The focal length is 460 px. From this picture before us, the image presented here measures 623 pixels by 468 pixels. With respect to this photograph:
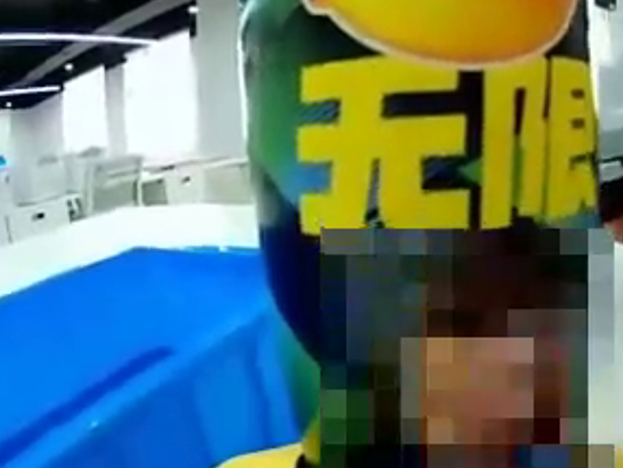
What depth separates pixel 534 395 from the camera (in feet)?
0.187

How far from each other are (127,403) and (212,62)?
15.404ft

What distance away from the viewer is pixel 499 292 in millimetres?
56

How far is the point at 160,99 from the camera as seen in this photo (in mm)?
5227

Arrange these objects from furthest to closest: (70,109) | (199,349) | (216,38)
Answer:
(70,109) > (216,38) > (199,349)

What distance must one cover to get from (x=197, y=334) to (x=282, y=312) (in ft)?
0.737

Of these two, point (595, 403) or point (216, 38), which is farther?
point (216, 38)

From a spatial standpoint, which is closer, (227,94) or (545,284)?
(545,284)

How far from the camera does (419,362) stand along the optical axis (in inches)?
2.38

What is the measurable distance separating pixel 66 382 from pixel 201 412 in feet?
0.516

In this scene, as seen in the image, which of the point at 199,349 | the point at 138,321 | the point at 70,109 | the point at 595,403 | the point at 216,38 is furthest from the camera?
the point at 70,109

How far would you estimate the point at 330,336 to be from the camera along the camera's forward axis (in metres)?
0.066

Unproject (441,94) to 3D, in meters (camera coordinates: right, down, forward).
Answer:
(0.015, -0.017, 0.053)

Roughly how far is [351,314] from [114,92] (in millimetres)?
6562

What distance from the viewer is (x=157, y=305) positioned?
296mm

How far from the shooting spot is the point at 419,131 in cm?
5.4

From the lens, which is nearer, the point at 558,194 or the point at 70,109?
the point at 558,194

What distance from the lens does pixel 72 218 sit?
2416 mm

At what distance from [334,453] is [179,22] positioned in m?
5.608

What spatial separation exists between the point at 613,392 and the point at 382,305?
19.1cm

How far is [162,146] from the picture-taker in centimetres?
530.5

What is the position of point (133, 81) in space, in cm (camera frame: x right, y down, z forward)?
(-242.1, -190.2, 545.9)

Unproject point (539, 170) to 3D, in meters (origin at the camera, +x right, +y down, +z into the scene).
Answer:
(0.029, -0.008, 0.054)
